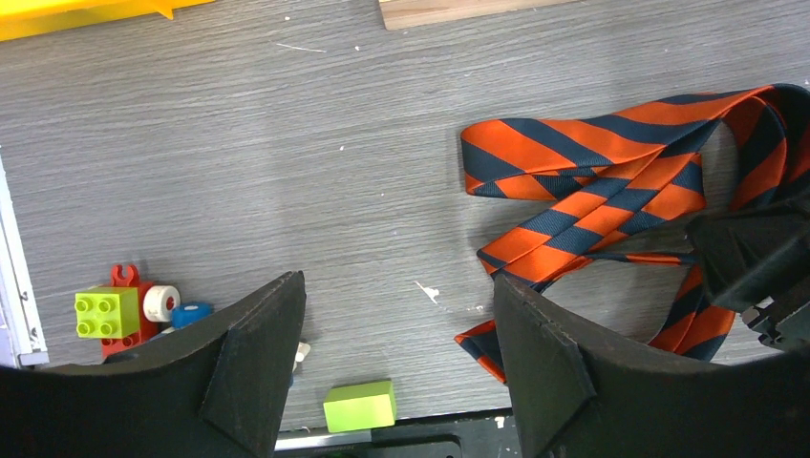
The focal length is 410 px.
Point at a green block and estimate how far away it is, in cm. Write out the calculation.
Position in the image: (358, 405)
Opposite edges: (323, 412), (395, 401)
Apparent size = √((395 - 323)² + (412 - 401)²) = 73 px
Real size ≈ 5.4 cm
Distance from the camera = focal length · real size / apparent size = 410 · 5.4 / 73 = 30.3 cm
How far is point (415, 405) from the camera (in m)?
0.326
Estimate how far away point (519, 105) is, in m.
0.297
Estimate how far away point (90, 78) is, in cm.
31.2
